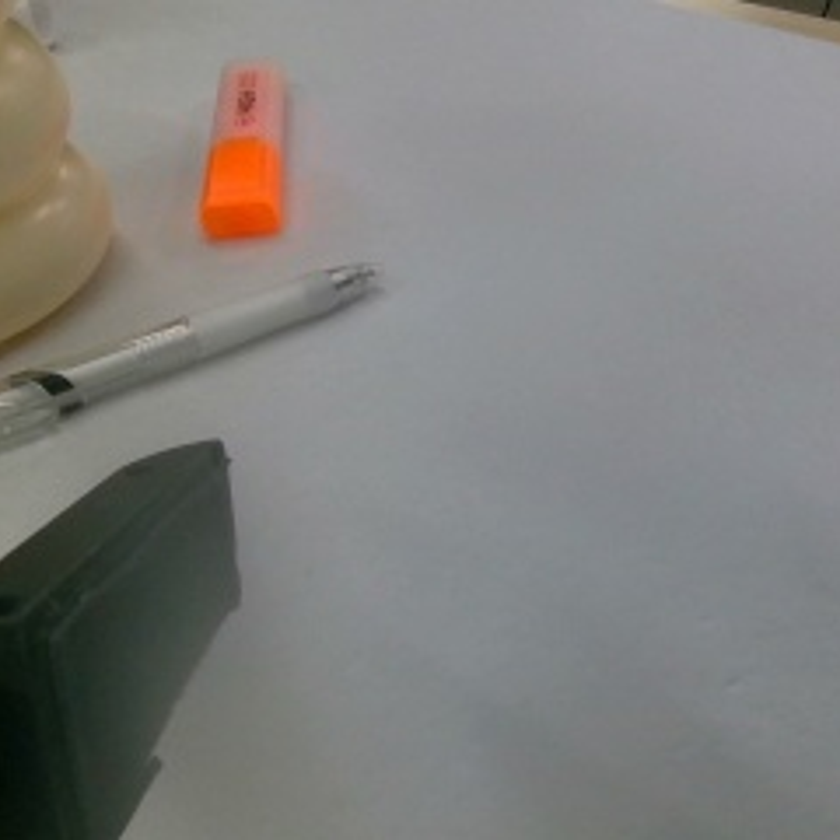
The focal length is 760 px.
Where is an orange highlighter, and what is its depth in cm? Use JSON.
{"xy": [246, 159], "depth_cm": 24.7}
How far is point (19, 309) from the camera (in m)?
0.188
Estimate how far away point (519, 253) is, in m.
0.232
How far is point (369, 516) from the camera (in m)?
0.161
